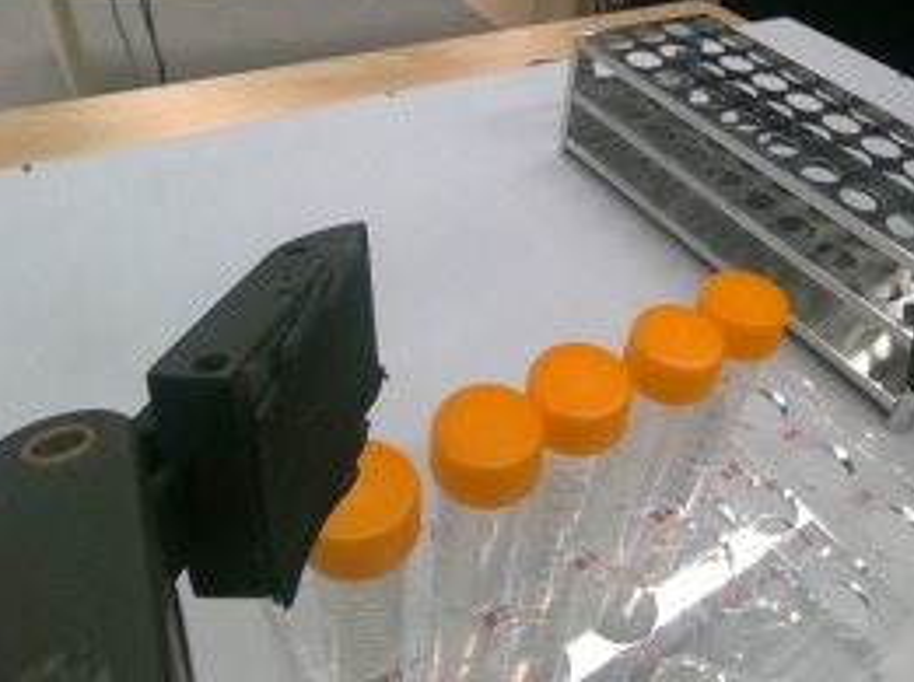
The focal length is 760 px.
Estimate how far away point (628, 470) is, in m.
0.193
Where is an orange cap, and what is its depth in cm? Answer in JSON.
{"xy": [369, 533], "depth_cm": 11.8}
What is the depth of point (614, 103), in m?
0.405
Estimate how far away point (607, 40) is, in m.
0.410
